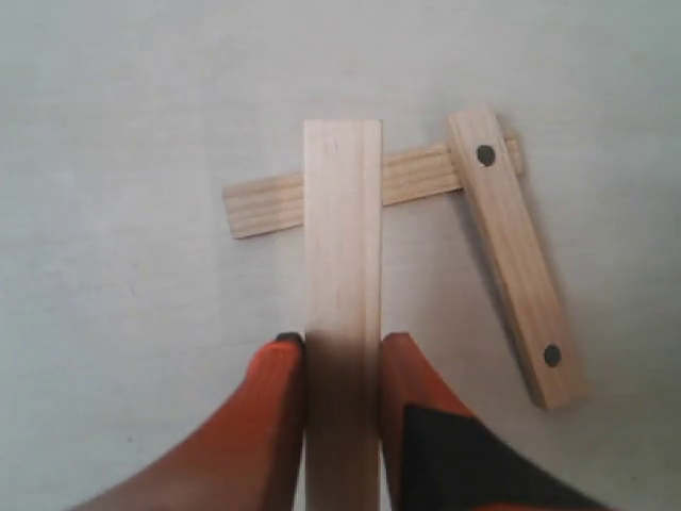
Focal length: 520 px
From this vantage point, how far off is the holed stick near (517, 256)? Measure in cm.
=> 18.1
Say how far the crosswise stick near (267, 203) is from the spot at pixel (540, 308). Measure in cm.
=> 9.9
What's the distance from my viewpoint to the crosswise stick near (267, 203)? Measure in cm.
=> 17.1
I need to know which of the spot at pixel (540, 308) and the spot at pixel (632, 155) is farther from the camera.
=> spot at pixel (632, 155)
